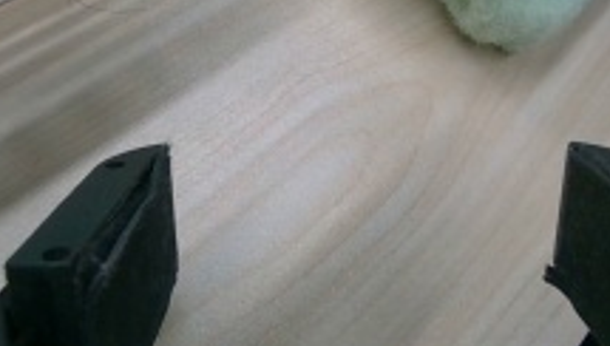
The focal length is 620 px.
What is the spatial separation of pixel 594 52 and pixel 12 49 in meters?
0.15

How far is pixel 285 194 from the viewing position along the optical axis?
0.13 metres

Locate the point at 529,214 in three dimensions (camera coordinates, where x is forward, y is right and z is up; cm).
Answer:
(14.0, 5.1, -0.9)

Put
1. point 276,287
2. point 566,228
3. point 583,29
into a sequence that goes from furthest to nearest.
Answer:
point 583,29 > point 276,287 > point 566,228

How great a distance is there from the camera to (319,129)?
0.14 metres

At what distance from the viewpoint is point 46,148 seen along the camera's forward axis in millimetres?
124

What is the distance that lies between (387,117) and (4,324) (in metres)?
0.10

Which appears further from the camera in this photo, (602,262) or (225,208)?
(225,208)

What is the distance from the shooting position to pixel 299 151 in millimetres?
135

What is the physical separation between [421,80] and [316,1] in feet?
0.11

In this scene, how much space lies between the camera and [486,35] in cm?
15.1

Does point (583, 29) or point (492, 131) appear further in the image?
point (583, 29)

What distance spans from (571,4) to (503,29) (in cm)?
1.8

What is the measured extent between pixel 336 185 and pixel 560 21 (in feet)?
0.23

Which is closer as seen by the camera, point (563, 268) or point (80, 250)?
point (80, 250)

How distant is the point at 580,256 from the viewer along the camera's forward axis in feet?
0.29

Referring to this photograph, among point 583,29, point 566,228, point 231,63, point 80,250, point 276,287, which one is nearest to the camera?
point 80,250

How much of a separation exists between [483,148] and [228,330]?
73 millimetres

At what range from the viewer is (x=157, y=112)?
0.13 meters

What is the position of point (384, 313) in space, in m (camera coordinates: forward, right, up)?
(0.123, 0.016, -0.028)

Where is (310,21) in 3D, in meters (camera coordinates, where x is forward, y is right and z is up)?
(0.153, 0.002, 0.038)

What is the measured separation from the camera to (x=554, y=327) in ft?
0.42

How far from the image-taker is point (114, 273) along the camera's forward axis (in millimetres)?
72
